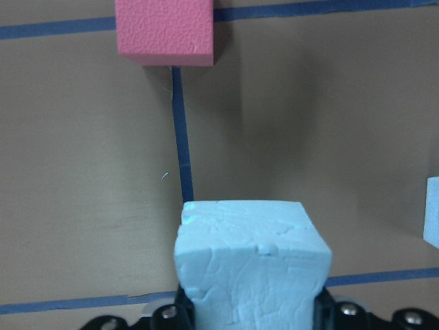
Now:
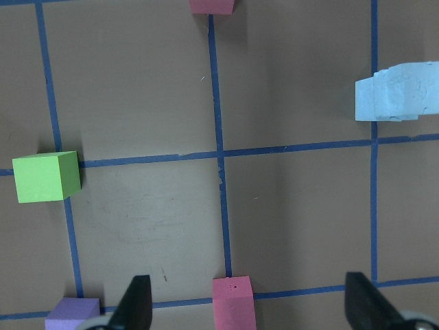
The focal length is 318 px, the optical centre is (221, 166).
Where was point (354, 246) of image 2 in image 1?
out of view
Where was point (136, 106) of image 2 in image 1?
[53, 220]
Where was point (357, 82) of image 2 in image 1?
[430, 180]
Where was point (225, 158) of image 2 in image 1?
hidden
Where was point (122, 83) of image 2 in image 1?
[27, 184]
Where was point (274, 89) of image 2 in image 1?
[287, 191]
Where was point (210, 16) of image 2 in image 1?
[176, 70]
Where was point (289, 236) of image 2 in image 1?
out of view
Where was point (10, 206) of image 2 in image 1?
out of view
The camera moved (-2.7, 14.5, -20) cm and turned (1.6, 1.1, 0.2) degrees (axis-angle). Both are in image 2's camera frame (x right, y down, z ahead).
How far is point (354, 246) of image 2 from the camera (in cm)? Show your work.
Same point in image 1: out of view, so can't triangulate
Estimated depth: about 51.7 cm
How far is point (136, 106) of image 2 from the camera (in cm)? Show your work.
Same point in image 1: (53, 220)
Lens distortion: small
Without the rotation = (53, 220) rotated by (-1.6, -1.1, -0.2) degrees = (44, 230)
Shift in y = 230 - 106 = 124 px
Pixels from centre = 230 - 166 = 64 px
Depth = (focal length * move down - pixels from centre * move ahead) / shift = (318 * 14.5 - 64 * (-20)) / 124 = (4611 - (-1280)) / 124 = 5891 / 124 = 47.5 cm
